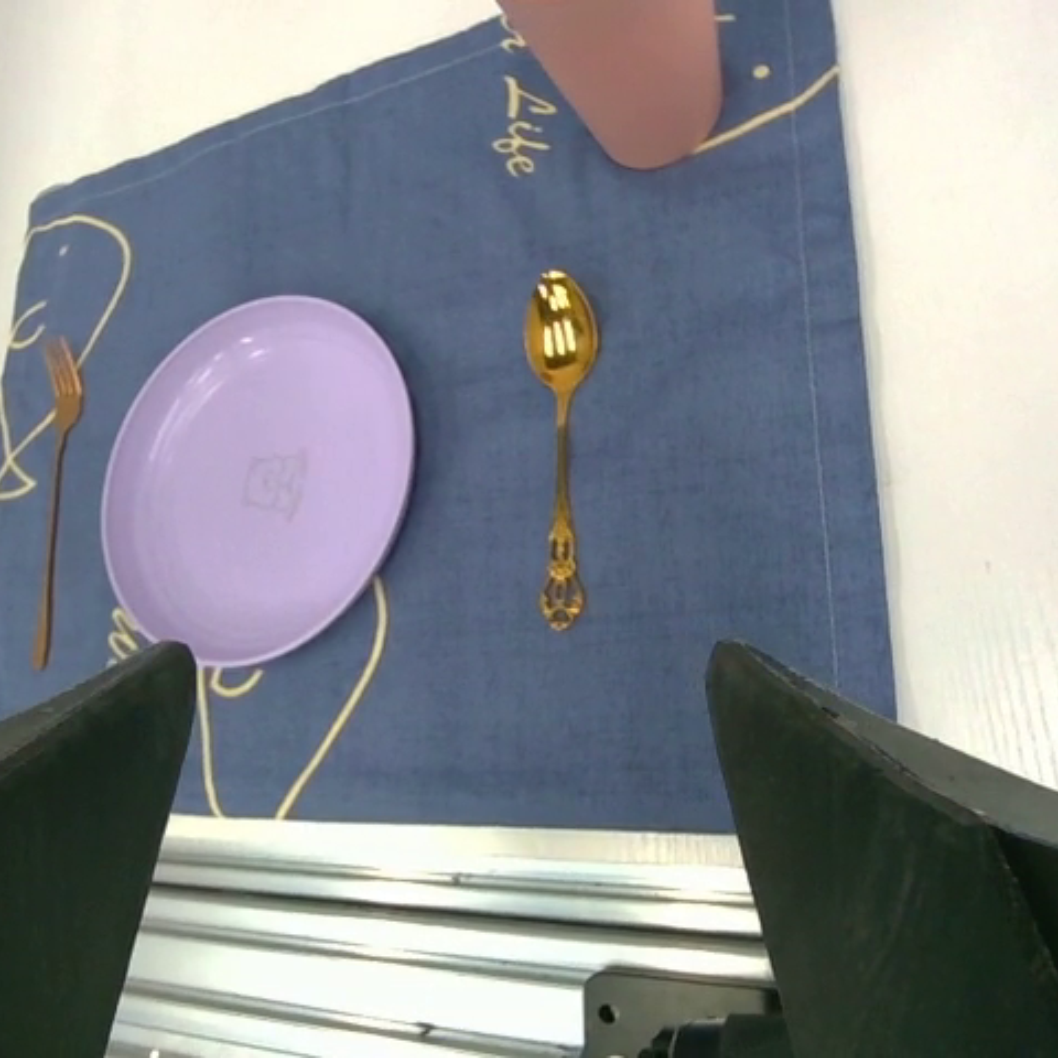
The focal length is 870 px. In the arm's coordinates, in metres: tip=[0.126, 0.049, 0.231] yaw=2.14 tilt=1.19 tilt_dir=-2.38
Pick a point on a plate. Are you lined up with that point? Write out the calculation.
Plate: at (261, 477)
Going straight down, the gripper lands at: (698, 727)
Offset right in the image ≈ -0.224 m
Offset up in the image ≈ 0.138 m
Image right, in the arm's axes = (cos(yaw), sin(yaw)) = (cos(2.14), sin(2.14)) = (-0.539, 0.842)
Image up, in the arm's axes = (-sin(yaw), cos(yaw)) = (-0.842, -0.539)
Move = offset right * image right + offset up * image up = -0.224 * (-0.539, 0.842) + 0.138 * (-0.842, -0.539) = (0.005, -0.263) m
Goal = tip + move = (0.126, 0.049) + (0.005, -0.263) = (0.131, -0.214) m
Distance to move = sqrt(0.005^2 + (-0.263)^2) = 0.263 m
Lined up (within 0.02 m)? 0.263 >= 0.02, so no
